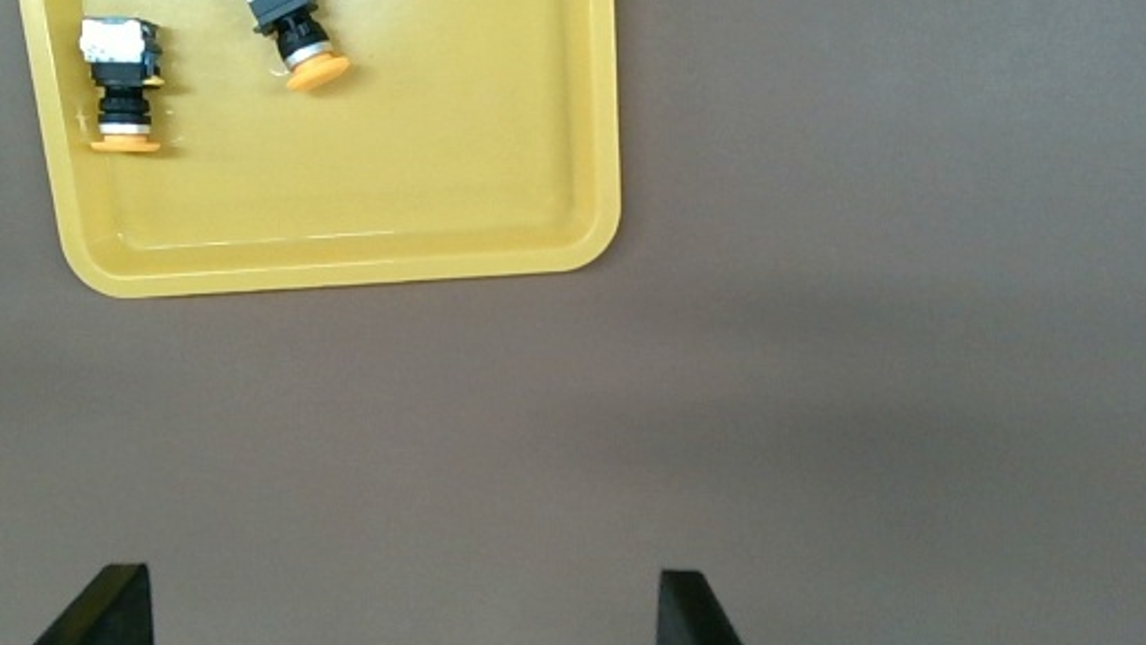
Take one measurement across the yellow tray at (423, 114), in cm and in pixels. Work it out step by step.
True size ~ 33.5 cm
Edge pixels: (32, 64), (616, 23)
Apparent size = sqrt((616 - 32)**2 + (64 - 23)**2) = 585 px
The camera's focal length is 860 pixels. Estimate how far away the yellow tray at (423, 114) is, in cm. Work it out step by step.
Depth = focal length * true size / apparent size = 860 * 33.5 / 585 = 49.2 cm
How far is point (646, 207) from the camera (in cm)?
52.8
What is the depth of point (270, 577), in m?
0.590
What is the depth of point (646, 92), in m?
0.514
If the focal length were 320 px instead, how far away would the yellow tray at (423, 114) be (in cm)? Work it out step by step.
Depth = focal length * true size / apparent size = 320 * 33.5 / 585 = 18.3 cm
